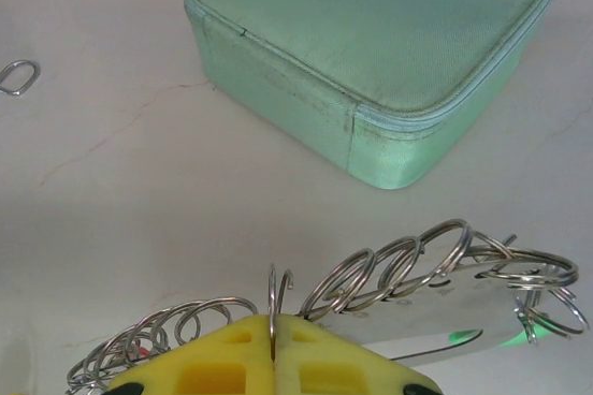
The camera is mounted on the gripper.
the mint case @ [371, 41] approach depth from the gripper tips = 9.9 inches
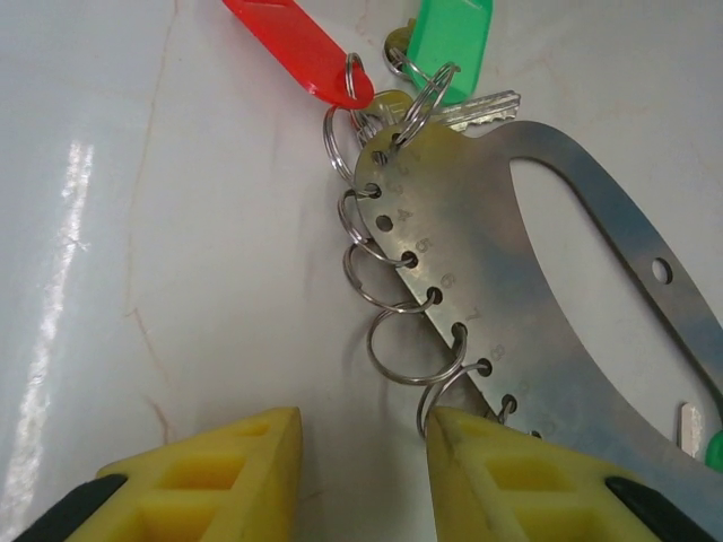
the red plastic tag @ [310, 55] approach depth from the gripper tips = 1.8 inches
